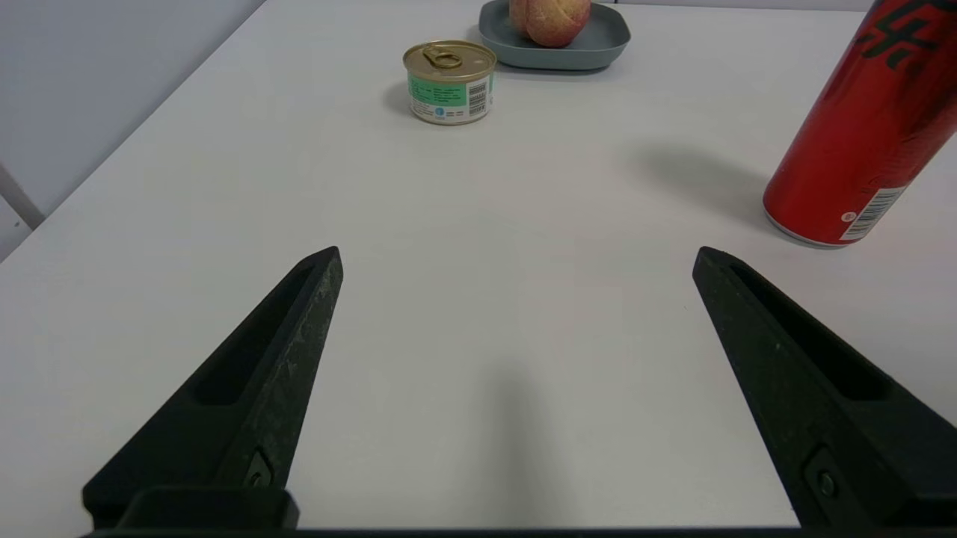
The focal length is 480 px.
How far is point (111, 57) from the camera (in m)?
0.32
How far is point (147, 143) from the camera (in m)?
0.33
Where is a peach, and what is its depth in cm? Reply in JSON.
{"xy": [549, 21], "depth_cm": 40.9}
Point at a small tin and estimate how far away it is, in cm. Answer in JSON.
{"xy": [450, 66], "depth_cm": 33.7}
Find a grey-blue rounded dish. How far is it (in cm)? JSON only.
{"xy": [609, 28], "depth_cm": 45.2}
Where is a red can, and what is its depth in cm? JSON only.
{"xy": [878, 125], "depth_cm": 21.7}
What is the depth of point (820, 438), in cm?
7.8
